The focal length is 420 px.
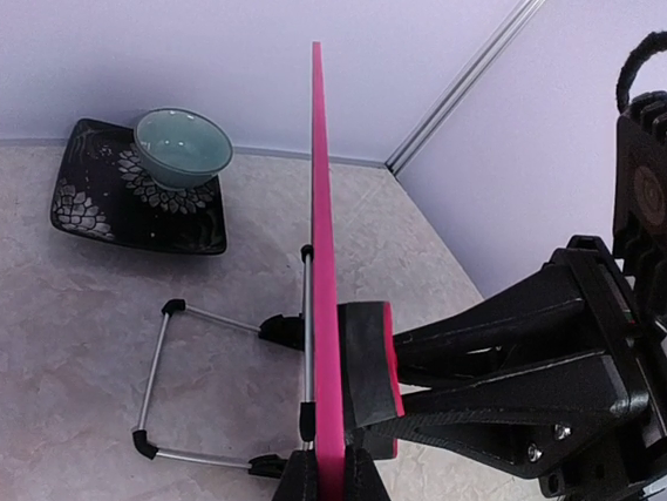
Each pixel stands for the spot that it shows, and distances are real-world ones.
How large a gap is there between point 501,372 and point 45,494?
11.88 inches

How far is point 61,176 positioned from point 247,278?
23.8 centimetres

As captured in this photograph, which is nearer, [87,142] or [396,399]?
[396,399]

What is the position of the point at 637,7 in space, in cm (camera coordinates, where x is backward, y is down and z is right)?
(-53.1, -45.4, 56.6)

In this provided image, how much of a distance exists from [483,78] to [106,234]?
76.9 cm

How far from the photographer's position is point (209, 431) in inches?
12.54

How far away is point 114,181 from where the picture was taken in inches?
16.66

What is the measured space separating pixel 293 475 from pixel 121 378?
0.288 m

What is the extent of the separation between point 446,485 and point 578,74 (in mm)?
728

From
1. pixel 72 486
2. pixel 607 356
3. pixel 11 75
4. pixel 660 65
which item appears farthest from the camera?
pixel 660 65

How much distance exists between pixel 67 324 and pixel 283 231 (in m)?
0.307

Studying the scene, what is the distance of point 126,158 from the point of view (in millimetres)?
453

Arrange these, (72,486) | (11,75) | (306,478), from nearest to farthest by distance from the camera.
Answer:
(306,478)
(72,486)
(11,75)

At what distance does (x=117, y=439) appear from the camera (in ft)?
0.880

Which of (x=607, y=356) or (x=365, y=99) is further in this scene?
(x=365, y=99)

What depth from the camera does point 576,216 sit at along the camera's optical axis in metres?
0.681

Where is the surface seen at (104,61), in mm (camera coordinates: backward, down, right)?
(-404, -225, -268)

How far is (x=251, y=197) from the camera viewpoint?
55.9 centimetres

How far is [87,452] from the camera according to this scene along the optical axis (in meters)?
0.247

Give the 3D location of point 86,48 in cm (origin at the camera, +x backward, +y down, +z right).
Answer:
(-37.6, -23.3, -28.0)

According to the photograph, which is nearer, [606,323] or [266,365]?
[606,323]

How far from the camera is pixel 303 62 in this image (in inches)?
22.75

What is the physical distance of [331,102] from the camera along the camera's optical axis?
68.3 centimetres
